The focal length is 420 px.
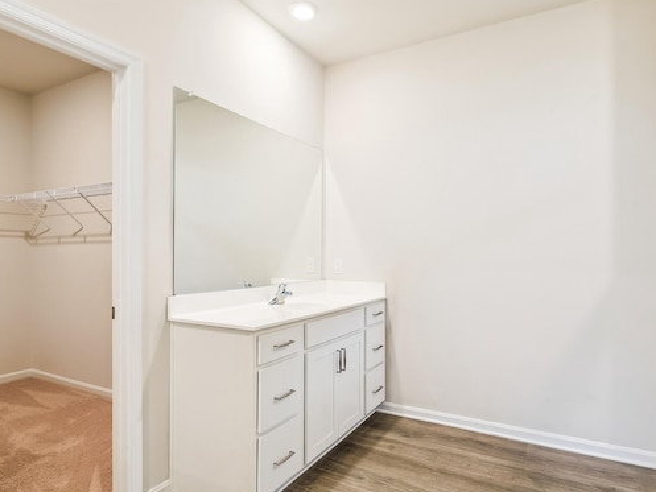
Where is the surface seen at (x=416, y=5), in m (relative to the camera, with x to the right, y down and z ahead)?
(0.54, -1.47, 2.62)

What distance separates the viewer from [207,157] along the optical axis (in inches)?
95.4

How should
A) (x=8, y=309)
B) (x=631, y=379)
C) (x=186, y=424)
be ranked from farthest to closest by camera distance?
(x=8, y=309) > (x=631, y=379) > (x=186, y=424)

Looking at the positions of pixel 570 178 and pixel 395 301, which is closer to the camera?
pixel 570 178

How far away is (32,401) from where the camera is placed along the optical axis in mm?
3415

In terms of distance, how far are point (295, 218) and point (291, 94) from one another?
90 cm

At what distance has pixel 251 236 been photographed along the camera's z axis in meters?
2.82

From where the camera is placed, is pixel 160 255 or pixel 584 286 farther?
pixel 584 286

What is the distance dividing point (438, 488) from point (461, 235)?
1.56 m

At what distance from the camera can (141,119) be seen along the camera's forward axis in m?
1.99

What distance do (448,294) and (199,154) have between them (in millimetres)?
1857

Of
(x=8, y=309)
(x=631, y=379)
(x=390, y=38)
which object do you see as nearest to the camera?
(x=631, y=379)

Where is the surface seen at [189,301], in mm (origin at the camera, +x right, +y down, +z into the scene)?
(-715, 287, 2189)

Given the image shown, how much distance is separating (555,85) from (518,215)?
0.83 m

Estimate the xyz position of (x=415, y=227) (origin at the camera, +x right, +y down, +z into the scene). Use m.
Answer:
(0.63, -0.13, 3.06)

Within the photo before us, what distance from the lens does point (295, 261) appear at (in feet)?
10.3

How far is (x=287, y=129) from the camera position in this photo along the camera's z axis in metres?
3.06

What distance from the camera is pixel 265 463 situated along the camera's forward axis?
1.87 metres

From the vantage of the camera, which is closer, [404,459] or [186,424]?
[186,424]

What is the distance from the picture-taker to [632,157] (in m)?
2.43

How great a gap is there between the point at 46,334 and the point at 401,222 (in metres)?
3.42

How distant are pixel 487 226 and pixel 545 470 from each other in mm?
1471

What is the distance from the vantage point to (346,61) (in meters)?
3.38
